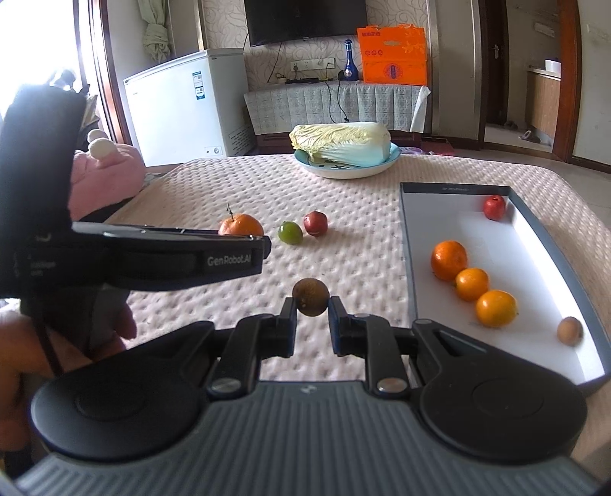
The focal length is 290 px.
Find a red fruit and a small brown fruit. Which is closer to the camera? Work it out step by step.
Red fruit: at (495, 207), depth ~ 32.0 cm
Small brown fruit: at (310, 293), depth ~ 13.3 cm
Comparison: 13.3 < 32.0
Answer: small brown fruit
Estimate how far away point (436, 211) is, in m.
0.360
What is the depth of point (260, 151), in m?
2.007
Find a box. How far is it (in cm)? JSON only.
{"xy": [393, 54], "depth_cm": 137.9}
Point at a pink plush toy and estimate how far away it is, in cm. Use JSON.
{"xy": [107, 174], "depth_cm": 44.4}
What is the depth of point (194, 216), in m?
0.433
